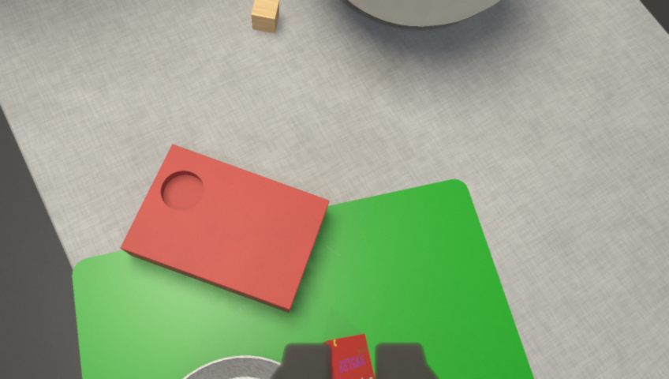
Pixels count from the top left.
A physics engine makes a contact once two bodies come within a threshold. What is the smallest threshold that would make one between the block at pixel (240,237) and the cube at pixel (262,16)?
16 cm

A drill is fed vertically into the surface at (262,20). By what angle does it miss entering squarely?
89 degrees

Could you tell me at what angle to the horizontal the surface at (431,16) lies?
75 degrees

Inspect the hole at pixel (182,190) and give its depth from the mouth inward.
1 cm

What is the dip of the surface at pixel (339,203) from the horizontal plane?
2 degrees

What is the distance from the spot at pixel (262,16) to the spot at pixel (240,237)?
23 cm

